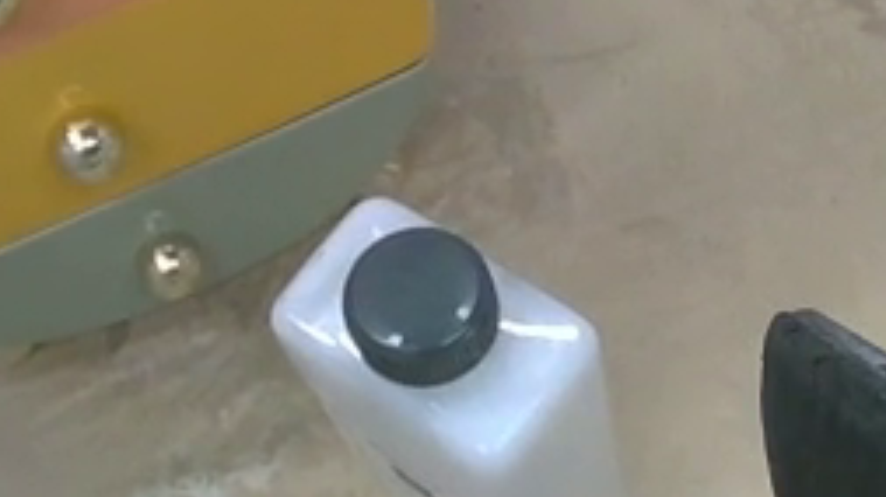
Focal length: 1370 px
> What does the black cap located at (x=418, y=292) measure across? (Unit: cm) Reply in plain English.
Somewhere near 3.4 cm.
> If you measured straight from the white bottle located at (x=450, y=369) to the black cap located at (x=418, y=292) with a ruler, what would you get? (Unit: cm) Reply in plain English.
That's roughly 1.9 cm.
